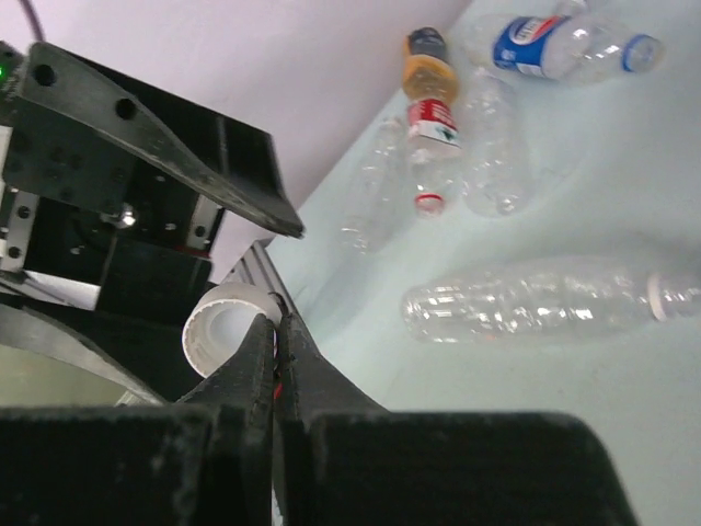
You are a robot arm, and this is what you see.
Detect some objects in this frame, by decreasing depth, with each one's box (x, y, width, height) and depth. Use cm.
1. bottle with red label: [402, 27, 59, 189]; 61.1 cm
2. clear plastic bottle: [341, 117, 64, 136]; 60.3 cm
3. clear plastic bottle: [458, 68, 77, 149]; 49.4 cm
4. bottle with blue label: [463, 12, 201, 72]; 44.7 cm

